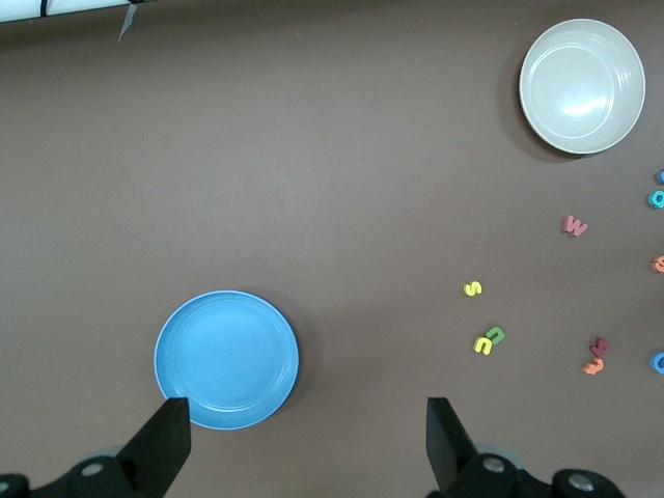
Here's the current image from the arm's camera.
| forward gap from the jaw tips along the tool axis to the blue plate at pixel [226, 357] | 405 millimeters |
| the blue plate side-to-side offset from the jaws | left: 147 millimeters |
